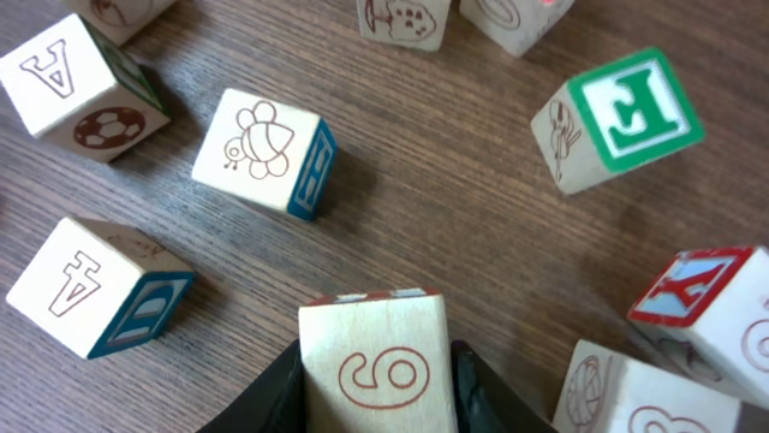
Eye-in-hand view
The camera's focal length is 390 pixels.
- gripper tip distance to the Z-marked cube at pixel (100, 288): 3.3 inches
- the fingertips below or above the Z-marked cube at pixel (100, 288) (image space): below
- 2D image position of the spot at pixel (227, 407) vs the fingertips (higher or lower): lower
